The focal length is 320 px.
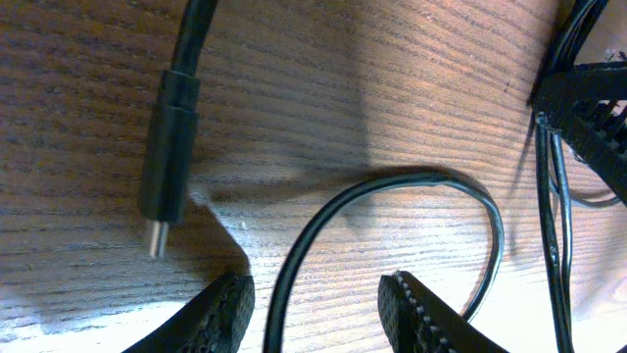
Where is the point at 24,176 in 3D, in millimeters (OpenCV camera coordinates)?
(-57, 0, 62)

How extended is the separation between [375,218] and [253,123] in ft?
0.195

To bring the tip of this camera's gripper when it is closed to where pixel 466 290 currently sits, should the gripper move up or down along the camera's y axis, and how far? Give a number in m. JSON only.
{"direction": "down", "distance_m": 0.030}

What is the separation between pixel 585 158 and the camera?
4.72 inches

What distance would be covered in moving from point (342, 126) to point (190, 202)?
46mm

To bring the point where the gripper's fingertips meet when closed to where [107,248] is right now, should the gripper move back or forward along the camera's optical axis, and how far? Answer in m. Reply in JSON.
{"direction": "back", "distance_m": 0.021}

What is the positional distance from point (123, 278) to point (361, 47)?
0.085 metres

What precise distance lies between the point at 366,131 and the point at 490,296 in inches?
6.43

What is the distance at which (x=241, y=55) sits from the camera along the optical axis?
7.1cm

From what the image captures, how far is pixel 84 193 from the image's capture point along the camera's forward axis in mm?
67

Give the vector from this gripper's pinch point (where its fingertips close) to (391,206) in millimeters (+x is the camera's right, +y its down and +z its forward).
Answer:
(29, -23, 22)

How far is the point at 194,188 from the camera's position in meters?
0.079

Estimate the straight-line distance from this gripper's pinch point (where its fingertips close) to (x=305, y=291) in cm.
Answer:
2.0

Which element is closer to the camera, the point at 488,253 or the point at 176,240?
the point at 176,240

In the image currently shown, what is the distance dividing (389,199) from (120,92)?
8.7cm

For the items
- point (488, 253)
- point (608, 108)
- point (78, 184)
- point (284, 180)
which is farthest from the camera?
point (488, 253)

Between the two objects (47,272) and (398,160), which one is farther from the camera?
(398,160)

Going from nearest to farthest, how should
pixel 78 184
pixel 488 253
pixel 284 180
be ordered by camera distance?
pixel 78 184
pixel 284 180
pixel 488 253

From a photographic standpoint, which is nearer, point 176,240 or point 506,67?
point 176,240

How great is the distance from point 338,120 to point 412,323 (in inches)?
2.17

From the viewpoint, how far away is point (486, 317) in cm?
20.9

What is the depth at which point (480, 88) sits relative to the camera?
114 millimetres

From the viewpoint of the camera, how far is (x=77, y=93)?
60 mm

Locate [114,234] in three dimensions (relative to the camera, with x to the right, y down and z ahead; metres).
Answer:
(-0.047, 0.014, 0.074)

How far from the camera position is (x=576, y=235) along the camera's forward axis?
231 mm

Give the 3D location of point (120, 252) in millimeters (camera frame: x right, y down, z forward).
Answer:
(-47, 18, 77)

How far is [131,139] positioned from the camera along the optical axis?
6.8cm
